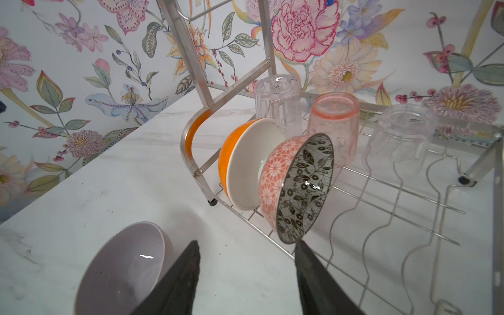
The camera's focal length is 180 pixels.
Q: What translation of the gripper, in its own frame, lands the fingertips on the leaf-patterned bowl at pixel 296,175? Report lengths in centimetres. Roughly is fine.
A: You'd move 7cm right, 5cm down and 14cm forward.
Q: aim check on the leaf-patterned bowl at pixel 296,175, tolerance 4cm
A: No.
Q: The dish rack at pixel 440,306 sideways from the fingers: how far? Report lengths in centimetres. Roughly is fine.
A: I'd say 20cm right.
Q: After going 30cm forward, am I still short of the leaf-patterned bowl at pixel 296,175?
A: No.
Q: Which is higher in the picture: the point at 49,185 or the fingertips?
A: In the picture, the point at 49,185 appears higher than the fingertips.
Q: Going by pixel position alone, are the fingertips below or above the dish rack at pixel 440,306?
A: The fingertips appear above the dish rack at pixel 440,306 in the photo.
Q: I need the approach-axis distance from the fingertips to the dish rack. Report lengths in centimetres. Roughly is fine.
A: The dish rack is 3cm ahead.
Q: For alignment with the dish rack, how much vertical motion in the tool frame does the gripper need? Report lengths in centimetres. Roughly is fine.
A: About 13cm down.
